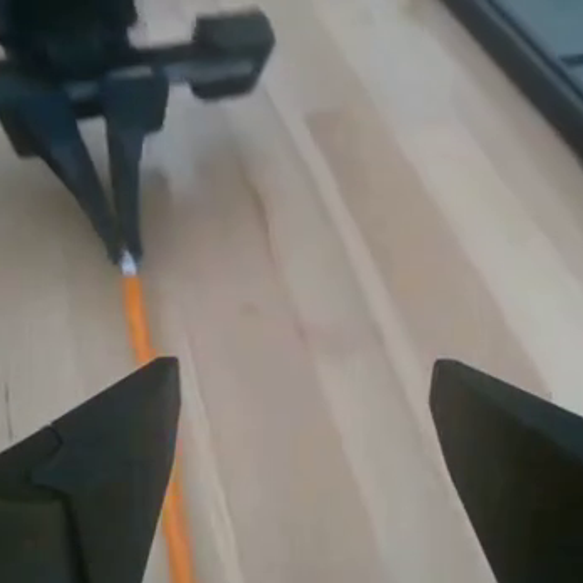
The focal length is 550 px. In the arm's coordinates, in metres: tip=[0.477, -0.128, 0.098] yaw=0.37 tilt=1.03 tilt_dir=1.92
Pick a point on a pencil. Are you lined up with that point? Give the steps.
Pencil: at (146, 342)
Where the gripper would land if lowered straight down: (278, 540)
Error right in the image ≈ -0.055 m
Error up in the image ≈ 0.078 m
Image right, in the arm's axes = (cos(yaw), sin(yaw)) = (cos(0.37), sin(0.37)) = (0.932, 0.362)
Image up, in the arm's axes = (-sin(yaw), cos(yaw)) = (-0.362, 0.932)
Move = error right × image right + error up × image up = -0.055 × (0.932, 0.362) + 0.078 × (-0.362, 0.932) = (-0.079, 0.053) m
Target = tip + move = (0.477, -0.128) + (-0.079, 0.053) = (0.398, -0.075) m
Length of the move = √((-0.079)² + 0.053²) = 0.095 m
Lined up (within 0.02 m)? 0.095 ≥ 0.02, so no
